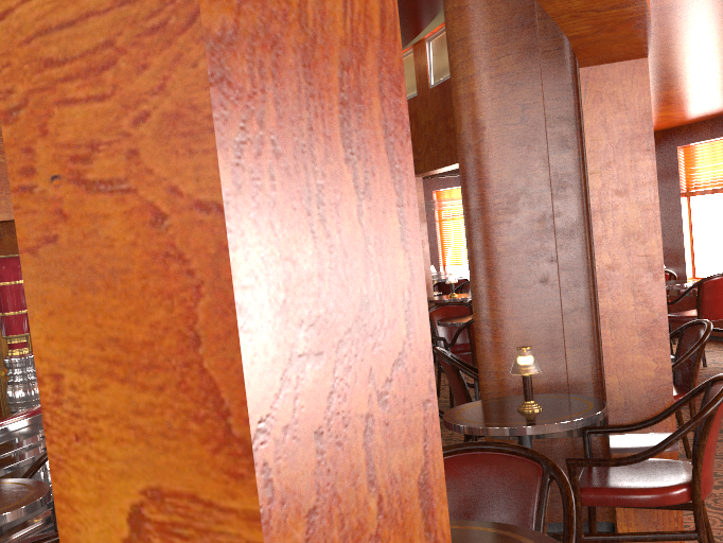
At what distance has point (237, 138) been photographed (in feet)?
2.59

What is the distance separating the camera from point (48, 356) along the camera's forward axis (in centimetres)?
90

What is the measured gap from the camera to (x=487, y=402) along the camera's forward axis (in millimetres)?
3974

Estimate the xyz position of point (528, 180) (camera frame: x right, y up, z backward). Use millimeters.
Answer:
(753, 407, -4318)

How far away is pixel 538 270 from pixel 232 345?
3671 millimetres

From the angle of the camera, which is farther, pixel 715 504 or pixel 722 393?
pixel 715 504

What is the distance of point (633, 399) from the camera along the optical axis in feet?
12.9

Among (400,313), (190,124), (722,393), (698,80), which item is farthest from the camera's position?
(698,80)

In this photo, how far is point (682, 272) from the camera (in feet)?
34.0

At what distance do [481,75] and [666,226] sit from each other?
6.83 metres

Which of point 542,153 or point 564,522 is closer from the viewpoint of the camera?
point 564,522

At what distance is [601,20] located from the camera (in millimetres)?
3000

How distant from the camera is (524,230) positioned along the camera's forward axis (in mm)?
4332

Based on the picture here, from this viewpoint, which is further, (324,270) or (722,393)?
(722,393)

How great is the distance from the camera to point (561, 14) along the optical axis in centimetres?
283

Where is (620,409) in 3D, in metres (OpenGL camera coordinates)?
(1.08, -0.58, -3.95)

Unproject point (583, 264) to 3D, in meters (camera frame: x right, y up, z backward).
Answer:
(1.00, 0.03, -4.28)

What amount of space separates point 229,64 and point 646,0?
2284mm

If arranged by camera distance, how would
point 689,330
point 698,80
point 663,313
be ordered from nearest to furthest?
1. point 663,313
2. point 689,330
3. point 698,80

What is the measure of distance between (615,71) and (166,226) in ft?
11.1

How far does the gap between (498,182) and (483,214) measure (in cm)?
16

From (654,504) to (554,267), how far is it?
127cm

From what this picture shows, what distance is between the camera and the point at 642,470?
370 cm
